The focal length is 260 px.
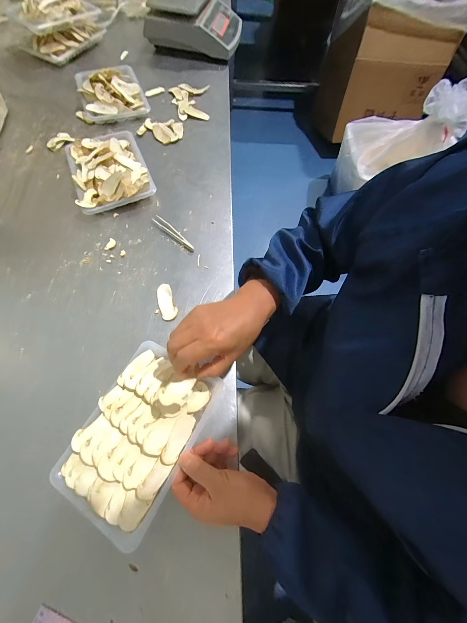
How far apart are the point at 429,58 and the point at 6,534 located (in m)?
2.210

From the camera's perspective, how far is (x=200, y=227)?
50.6cm

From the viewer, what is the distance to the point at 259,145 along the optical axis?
1.697 metres

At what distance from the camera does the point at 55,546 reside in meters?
0.309

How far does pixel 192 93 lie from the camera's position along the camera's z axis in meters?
0.662

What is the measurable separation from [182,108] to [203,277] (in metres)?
0.483

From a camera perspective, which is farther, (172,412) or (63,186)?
(63,186)

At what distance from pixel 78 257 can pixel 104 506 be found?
393 millimetres

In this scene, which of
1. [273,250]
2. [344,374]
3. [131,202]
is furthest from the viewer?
[131,202]

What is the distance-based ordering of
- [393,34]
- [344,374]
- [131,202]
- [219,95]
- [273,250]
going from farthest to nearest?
[393,34] → [219,95] → [131,202] → [273,250] → [344,374]

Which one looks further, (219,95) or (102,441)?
(219,95)

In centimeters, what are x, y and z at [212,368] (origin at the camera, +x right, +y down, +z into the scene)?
(-2.7, 7.1, 32.3)

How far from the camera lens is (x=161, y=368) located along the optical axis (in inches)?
14.41

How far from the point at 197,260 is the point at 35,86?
0.673 metres

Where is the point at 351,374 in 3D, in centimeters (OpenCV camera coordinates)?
(12.2, 6.5, 26.7)

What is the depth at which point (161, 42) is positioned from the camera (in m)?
0.704

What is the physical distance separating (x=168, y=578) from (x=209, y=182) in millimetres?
650

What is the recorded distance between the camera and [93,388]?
0.382 metres

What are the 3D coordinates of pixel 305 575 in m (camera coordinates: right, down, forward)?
(0.068, 0.250, 0.243)

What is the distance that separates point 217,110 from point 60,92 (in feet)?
1.371

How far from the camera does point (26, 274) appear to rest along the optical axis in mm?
452

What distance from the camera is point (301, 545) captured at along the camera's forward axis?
0.834 feet
